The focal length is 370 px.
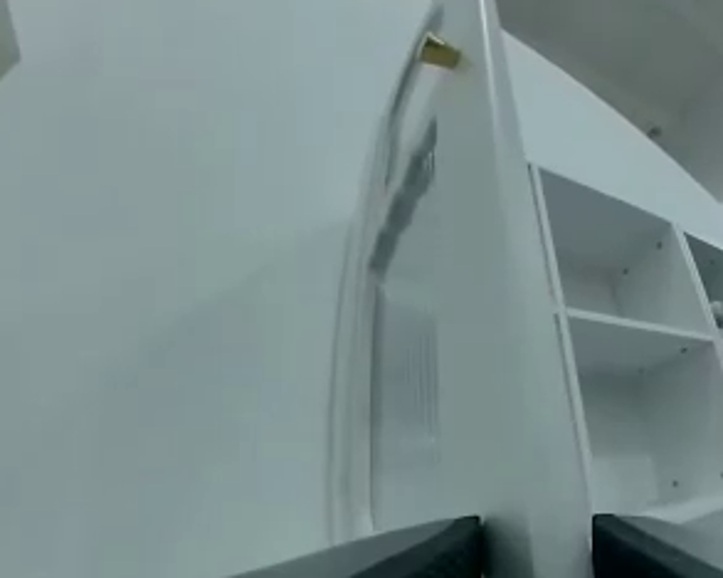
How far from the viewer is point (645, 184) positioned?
3.948 ft

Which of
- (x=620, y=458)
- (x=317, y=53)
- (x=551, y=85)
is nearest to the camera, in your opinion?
(x=620, y=458)

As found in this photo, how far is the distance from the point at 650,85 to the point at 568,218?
4.943 m

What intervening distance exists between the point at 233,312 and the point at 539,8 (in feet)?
16.394

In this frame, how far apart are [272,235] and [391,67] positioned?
29.97 inches

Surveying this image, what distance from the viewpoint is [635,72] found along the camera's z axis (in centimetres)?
361.9

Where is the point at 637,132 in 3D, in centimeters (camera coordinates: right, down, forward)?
(127.8, -85.8, 146.0)

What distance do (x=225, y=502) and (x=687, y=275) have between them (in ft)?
3.223

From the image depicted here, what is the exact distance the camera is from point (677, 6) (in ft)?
9.591

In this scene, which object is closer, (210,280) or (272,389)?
(272,389)

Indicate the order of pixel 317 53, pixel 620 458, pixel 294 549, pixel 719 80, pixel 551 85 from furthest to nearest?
pixel 719 80
pixel 551 85
pixel 317 53
pixel 620 458
pixel 294 549

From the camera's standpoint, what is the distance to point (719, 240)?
1159 millimetres

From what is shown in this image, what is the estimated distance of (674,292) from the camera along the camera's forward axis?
63.5 cm

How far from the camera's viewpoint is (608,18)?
3.408m

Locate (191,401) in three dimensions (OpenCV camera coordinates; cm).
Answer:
(-27.6, 16.5, 60.8)

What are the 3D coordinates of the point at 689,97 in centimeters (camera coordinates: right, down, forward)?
(403.6, -287.7, 348.5)

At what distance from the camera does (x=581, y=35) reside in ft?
12.009

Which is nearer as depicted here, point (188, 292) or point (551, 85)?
point (188, 292)

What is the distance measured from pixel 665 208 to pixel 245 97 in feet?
4.897

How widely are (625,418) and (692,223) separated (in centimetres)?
112.8

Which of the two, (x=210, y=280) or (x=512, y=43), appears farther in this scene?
(x=512, y=43)

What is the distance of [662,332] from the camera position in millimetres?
498

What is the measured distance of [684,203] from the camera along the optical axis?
1225 mm
